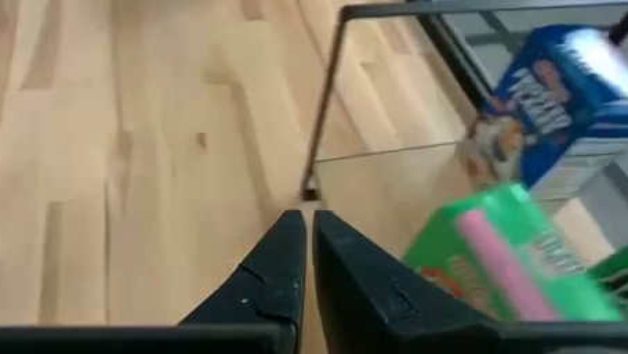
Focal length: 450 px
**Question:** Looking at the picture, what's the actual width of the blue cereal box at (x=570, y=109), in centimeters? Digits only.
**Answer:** 8.1

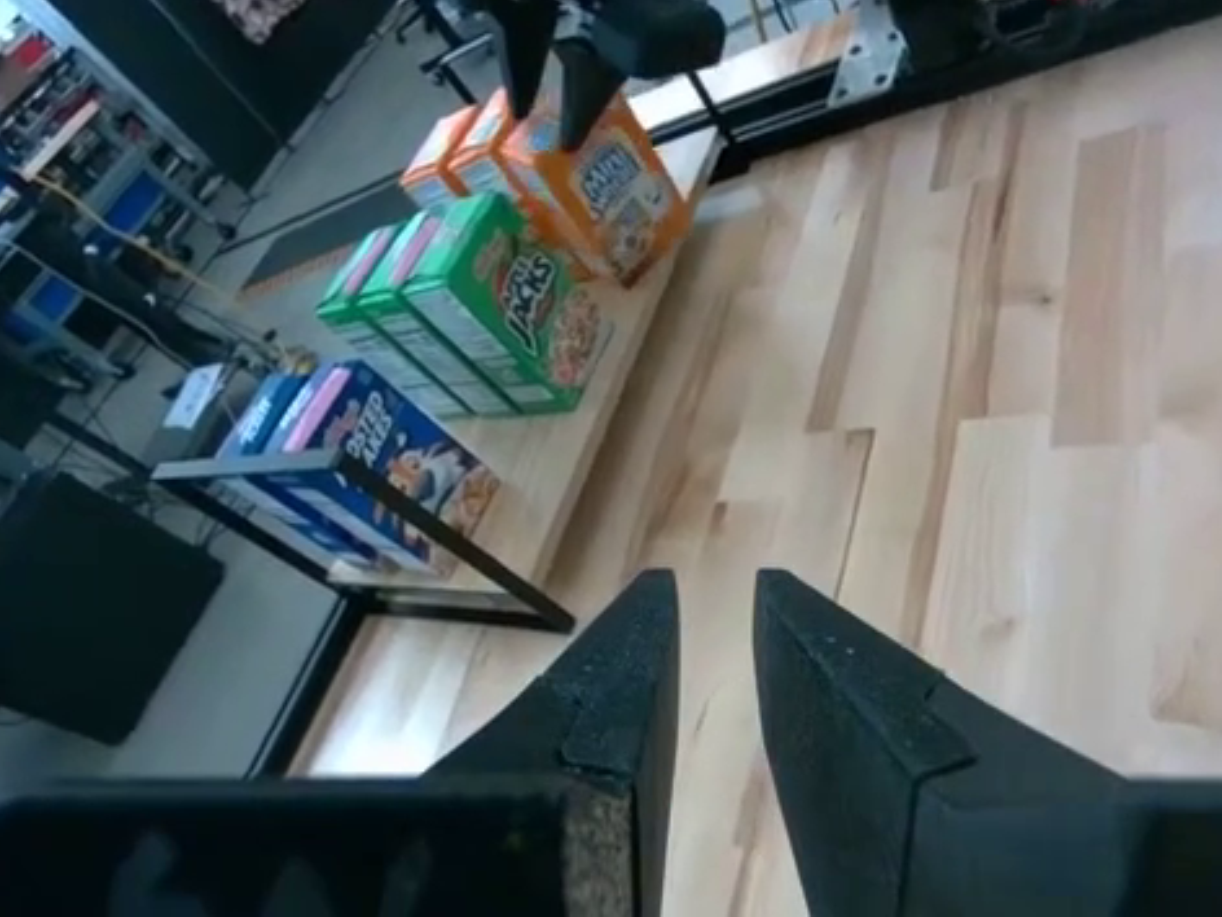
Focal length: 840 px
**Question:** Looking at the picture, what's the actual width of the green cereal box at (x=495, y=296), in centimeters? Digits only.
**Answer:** 8.3

